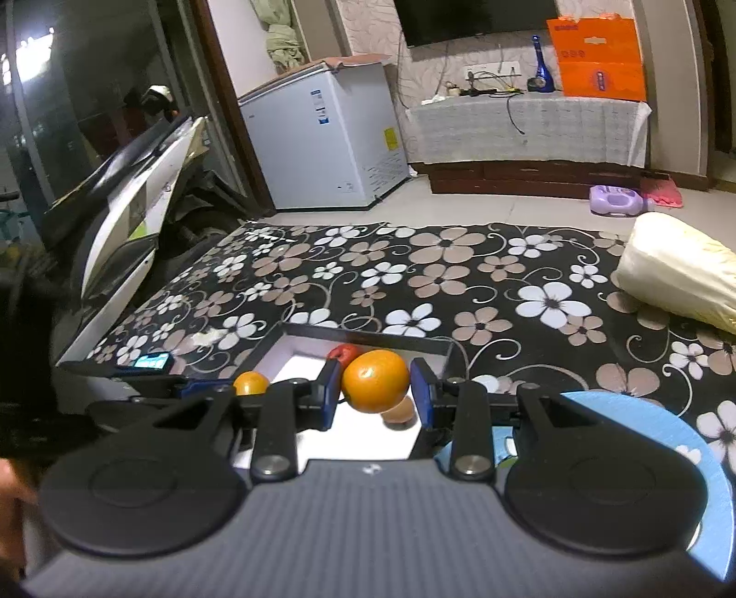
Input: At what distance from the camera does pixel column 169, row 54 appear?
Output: 166 cm
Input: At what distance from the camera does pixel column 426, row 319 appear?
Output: 34 cm
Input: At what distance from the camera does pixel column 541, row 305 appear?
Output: 31 cm
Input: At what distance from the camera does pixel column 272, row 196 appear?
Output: 230 cm
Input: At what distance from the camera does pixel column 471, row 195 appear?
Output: 176 cm
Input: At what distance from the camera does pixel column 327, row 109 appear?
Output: 165 cm
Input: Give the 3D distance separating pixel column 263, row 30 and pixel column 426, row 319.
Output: 266 cm
